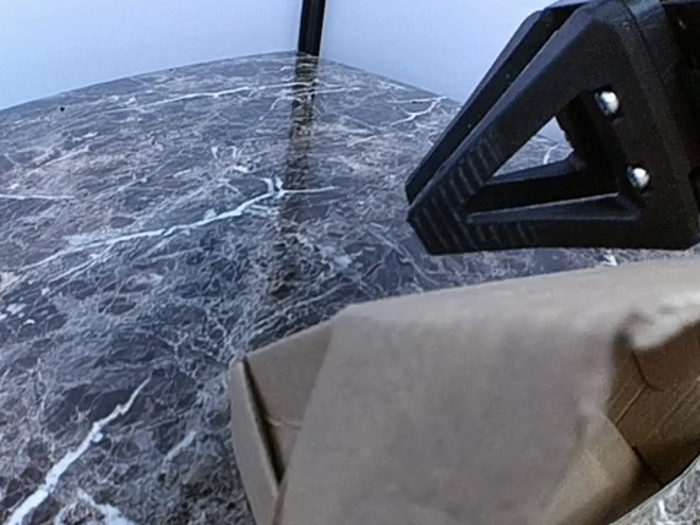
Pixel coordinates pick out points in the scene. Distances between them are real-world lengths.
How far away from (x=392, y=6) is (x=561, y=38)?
2.392ft

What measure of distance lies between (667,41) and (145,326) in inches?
9.25

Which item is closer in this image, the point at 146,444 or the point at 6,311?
the point at 146,444

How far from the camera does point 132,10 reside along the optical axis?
565 millimetres

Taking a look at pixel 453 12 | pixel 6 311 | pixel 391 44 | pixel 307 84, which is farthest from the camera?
pixel 391 44

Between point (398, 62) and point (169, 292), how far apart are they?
65.3 cm

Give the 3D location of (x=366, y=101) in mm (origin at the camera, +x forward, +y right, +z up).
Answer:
(583, 22, 195)

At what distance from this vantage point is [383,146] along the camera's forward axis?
0.462 m

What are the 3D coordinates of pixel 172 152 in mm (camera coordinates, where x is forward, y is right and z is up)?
(394, -148, 94)

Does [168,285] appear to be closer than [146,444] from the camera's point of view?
No

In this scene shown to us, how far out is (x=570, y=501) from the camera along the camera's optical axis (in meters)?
0.169

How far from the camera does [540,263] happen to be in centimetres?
32.8

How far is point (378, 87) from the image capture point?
0.649 meters

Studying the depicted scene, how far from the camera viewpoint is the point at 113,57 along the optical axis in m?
0.578

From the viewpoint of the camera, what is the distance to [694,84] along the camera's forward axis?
0.088 m

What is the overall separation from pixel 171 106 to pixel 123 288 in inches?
12.31

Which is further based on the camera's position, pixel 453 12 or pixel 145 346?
pixel 453 12

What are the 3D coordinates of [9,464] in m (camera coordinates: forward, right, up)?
(0.150, -0.133, -0.078)

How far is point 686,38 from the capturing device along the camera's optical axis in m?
0.087

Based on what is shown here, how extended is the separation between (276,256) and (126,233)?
0.319ft

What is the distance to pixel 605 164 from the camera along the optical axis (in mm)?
137

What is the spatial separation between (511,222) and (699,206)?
53 millimetres

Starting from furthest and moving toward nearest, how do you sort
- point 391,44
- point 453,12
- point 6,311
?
point 391,44
point 453,12
point 6,311
